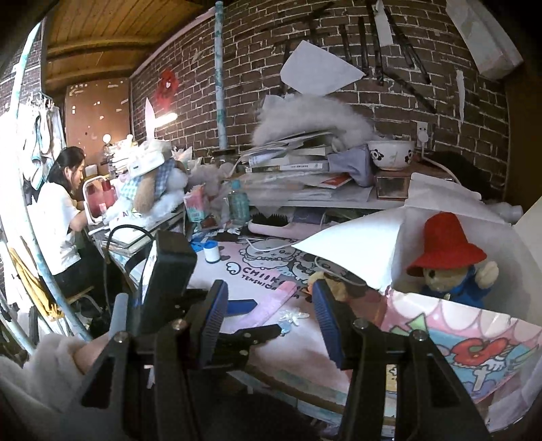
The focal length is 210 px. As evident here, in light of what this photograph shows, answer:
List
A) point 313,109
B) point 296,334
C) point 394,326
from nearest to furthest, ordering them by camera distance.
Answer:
point 394,326 < point 296,334 < point 313,109

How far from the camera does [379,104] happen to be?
1.712 feet

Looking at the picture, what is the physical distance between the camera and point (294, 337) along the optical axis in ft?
0.73

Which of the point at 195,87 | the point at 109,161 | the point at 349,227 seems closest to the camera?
the point at 349,227

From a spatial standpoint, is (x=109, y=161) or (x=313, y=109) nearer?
(x=313, y=109)

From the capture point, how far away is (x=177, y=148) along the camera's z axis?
1148 mm

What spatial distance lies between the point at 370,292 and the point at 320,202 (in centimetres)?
20.8

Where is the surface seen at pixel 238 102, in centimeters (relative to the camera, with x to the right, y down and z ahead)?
(-14.2, -57.3, 80.1)

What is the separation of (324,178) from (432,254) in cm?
32.7

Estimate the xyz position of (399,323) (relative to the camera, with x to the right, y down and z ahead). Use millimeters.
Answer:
(74, 54, 94)

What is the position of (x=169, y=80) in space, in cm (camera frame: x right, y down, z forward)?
(-64.9, -96.0, 96.4)

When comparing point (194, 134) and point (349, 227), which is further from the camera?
point (194, 134)

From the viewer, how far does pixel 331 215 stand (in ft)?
1.50

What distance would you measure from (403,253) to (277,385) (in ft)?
0.67

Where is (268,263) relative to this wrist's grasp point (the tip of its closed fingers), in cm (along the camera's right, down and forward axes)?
(-0.5, 2.3, 23.7)

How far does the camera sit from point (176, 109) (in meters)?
1.03

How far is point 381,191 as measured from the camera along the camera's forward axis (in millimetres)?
350

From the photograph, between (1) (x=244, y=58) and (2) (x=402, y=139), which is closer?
(2) (x=402, y=139)

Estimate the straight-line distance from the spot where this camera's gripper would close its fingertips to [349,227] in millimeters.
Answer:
87

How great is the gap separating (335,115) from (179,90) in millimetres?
1022

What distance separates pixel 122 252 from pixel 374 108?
0.85m

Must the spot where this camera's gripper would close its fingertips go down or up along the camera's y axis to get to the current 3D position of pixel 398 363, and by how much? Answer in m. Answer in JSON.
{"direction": "down", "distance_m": 0.021}

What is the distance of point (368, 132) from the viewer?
0.46 metres

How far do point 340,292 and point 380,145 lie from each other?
0.29 m

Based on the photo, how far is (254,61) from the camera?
2.207 feet

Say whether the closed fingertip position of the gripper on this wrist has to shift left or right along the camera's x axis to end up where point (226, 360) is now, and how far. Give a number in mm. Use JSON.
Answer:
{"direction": "left", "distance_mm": 38}

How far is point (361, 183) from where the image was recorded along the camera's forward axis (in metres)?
0.42
